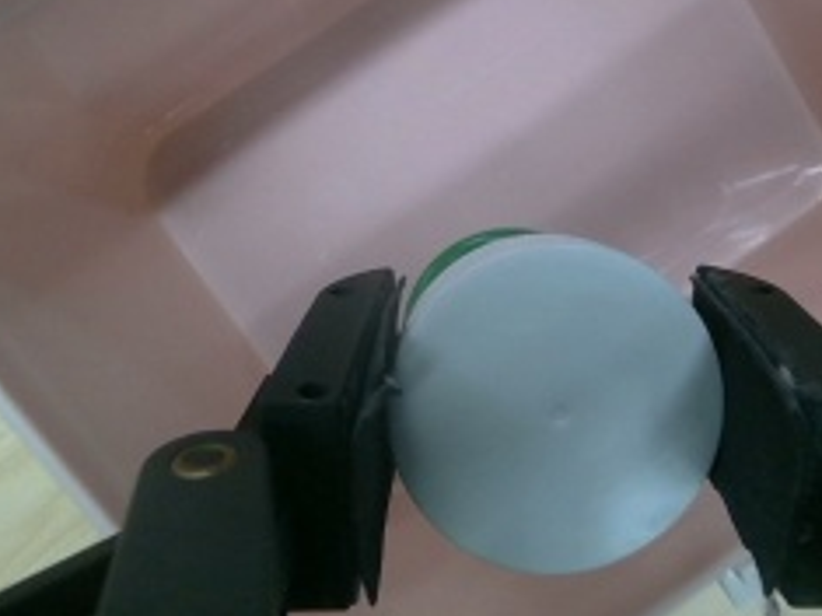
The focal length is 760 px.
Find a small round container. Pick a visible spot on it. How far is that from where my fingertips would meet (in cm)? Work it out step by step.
Where the fingertips would meet: pixel (537, 330), depth ≈ 11.4 cm
Small round container: pixel (557, 418), depth ≈ 9.0 cm
Ahead = object depth − fingertip depth = 9.0 − 11.4 = -2.4 cm
Right of the fingertips ≈ 0.1 cm
Down from the fingertips ≈ 0.9 cm
Distance = √(ahead² + right² + down²) = √((-2.4)² + 0.1² + 0.9²) = 2.6 cm
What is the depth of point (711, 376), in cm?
9.2
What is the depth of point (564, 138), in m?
0.26
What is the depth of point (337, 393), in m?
0.07
